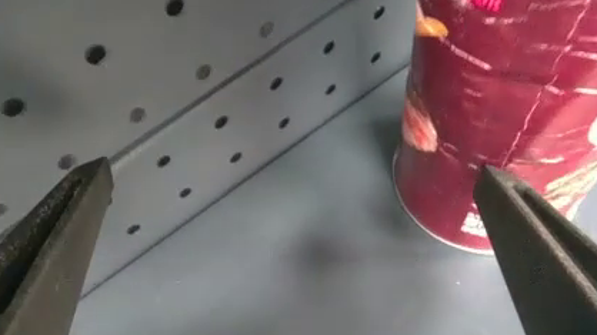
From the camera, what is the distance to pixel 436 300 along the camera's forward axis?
17.4 centimetres

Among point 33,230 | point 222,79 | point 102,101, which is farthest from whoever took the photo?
point 222,79

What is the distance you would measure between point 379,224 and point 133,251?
0.099 metres

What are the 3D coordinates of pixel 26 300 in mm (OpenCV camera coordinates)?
(-48, 23, 77)

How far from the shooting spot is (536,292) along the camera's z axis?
3.98 inches

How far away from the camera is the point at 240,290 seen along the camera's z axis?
0.585 ft

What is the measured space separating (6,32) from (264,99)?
0.290ft

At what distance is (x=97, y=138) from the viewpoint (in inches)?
5.22

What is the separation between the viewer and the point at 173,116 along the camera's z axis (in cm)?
14.7

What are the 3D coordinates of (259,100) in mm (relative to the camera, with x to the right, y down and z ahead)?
(-14, -24, 169)

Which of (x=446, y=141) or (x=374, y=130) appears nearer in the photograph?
(x=446, y=141)

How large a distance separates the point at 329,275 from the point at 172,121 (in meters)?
0.083

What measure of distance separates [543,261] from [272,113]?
0.107 metres

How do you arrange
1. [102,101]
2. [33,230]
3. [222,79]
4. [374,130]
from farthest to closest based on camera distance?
[374,130] > [222,79] > [102,101] > [33,230]

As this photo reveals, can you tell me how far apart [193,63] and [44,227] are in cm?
6.6

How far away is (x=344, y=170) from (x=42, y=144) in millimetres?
120

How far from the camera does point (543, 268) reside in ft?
0.326

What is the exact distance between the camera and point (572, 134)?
4.51 inches

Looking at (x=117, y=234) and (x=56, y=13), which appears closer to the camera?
(x=56, y=13)

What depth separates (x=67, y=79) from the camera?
11.5 centimetres

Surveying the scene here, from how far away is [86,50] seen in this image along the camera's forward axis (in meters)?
0.113

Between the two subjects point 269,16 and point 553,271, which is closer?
point 553,271

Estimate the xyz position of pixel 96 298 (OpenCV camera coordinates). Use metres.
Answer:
(-0.081, 0.053, 0.178)
